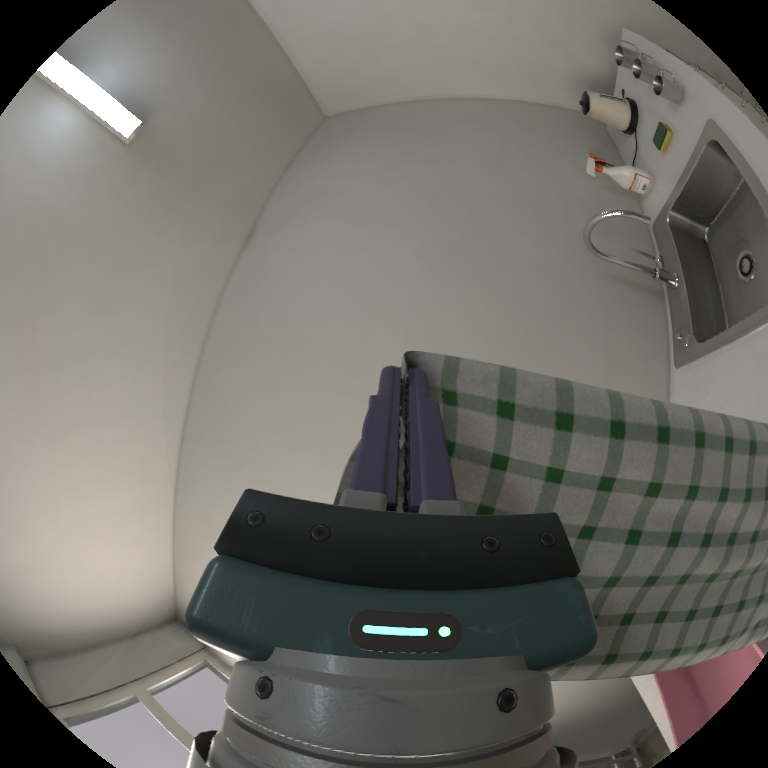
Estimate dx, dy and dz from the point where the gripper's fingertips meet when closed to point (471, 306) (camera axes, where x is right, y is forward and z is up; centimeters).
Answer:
(23.0, 56.5, 21.1)

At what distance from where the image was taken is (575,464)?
0.125 m

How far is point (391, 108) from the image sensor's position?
1.076m

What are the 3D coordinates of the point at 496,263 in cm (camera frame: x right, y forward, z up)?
(33.1, 73.3, 35.4)

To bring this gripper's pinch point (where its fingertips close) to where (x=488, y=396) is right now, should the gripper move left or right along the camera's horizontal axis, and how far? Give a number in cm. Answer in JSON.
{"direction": "right", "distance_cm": 4.6}

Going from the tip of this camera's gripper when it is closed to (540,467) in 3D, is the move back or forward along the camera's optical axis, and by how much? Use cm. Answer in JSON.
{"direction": "back", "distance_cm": 3.0}

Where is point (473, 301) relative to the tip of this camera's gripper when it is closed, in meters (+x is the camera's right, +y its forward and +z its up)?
(0.237, 0.566, 0.226)

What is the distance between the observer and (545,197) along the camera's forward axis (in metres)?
0.720

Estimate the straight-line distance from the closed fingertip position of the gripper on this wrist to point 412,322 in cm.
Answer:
63.5

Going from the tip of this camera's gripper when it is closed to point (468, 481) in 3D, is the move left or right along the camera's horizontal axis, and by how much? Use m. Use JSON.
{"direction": "right", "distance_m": 0.039}

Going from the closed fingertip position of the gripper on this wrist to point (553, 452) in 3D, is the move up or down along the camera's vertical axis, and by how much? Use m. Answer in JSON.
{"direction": "down", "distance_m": 0.040}

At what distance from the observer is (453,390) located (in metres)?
0.158

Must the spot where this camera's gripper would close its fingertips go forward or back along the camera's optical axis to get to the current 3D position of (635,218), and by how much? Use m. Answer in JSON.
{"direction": "forward", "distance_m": 0.212}

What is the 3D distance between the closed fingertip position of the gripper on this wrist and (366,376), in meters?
0.621

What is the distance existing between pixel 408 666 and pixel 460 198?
3.535ft

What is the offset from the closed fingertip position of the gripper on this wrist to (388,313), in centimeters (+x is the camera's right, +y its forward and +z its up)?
(0.2, 63.6, 20.3)

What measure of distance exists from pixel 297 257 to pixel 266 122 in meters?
0.896

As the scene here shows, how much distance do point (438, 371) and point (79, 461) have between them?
118.4cm

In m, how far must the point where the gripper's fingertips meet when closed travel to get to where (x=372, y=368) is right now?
0.620

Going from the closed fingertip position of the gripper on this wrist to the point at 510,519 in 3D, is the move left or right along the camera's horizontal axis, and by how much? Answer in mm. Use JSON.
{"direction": "right", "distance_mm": 19}
